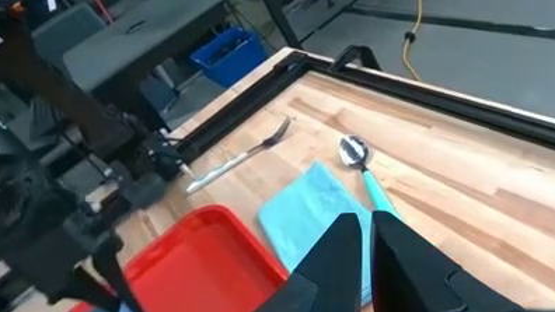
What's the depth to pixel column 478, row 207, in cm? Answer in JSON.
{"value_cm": 45.8}
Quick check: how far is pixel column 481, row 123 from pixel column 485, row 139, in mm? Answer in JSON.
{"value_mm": 30}
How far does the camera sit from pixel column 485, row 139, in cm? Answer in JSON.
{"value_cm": 52.4}
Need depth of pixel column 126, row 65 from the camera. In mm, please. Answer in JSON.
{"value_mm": 1101}
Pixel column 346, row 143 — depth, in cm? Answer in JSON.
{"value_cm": 63.6}
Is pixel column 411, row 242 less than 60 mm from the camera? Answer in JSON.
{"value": false}
